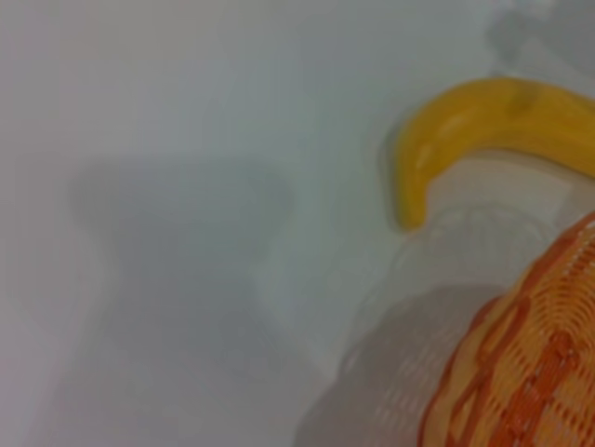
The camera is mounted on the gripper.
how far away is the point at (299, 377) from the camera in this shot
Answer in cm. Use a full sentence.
The camera is separated from the point at (299, 377) by 27.8 cm.
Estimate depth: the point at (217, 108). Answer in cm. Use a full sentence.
The camera sees the point at (217, 108) at a depth of 34.3 cm.
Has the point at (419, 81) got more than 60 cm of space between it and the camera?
no
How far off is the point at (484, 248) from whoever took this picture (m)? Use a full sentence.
From the viewpoint of this photo, the point at (484, 248) is 0.332 m away.
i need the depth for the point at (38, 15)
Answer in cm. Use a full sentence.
The point at (38, 15) is at a depth of 35.0 cm.
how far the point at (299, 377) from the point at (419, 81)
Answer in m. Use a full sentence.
The 3D distance between the point at (299, 377) and the point at (419, 81) comes to 0.217 m.
